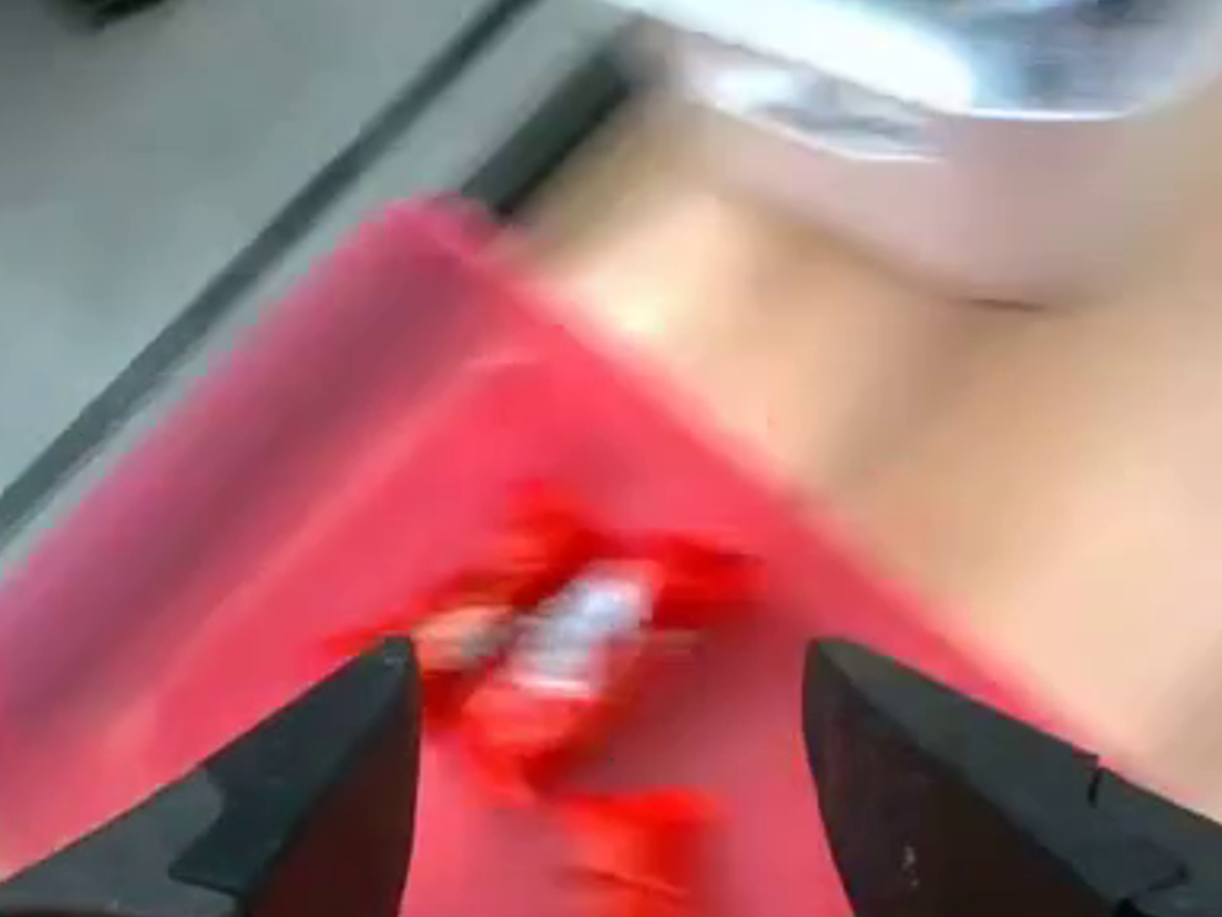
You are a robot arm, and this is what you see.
Compared to 6 centimetres, is the red-wrapped candy at pixel (650, 597) wider? Write 1 for yes and 0 for no.
Answer:
0
Estimate the physical length of the red-wrapped candy at pixel (650, 597) from the picture. Answer in centimeters. Leave out the unit.
Answer:
7.7
Along the viewing direction, how far away is the red-wrapped candy at pixel (650, 597) (centimeters)? Leave out the unit.
Answer:
24.6
